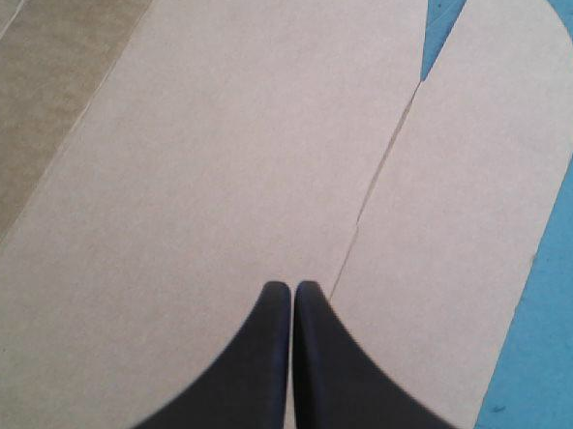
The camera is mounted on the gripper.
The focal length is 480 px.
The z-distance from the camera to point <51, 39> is 0.32 metres.
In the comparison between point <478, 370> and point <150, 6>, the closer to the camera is point <478, 370>.
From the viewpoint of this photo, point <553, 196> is 0.29 metres away.
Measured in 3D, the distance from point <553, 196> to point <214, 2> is 0.25 metres.
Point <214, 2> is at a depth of 0.32 metres.
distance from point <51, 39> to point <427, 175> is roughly 0.26 metres
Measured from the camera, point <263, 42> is 0.31 metres away.
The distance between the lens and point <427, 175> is 0.29 metres.
